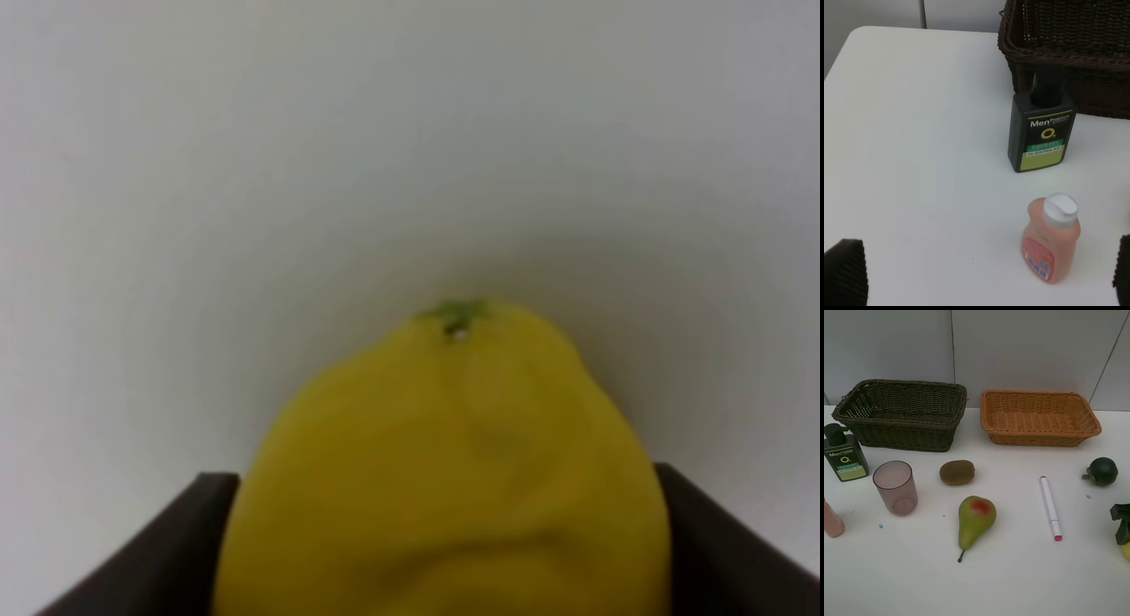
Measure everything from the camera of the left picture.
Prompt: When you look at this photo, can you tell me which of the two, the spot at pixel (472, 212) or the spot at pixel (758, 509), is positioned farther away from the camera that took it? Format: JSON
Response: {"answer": "spot at pixel (472, 212)"}

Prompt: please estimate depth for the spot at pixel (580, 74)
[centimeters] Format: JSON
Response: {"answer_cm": 11.9}

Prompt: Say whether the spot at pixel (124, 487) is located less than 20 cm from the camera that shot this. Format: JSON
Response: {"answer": true}

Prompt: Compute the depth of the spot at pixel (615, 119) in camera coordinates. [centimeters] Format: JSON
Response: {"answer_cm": 12.1}

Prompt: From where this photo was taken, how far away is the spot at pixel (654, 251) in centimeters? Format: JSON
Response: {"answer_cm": 12.8}

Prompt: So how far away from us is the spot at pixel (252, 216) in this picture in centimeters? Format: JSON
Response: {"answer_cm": 13.0}

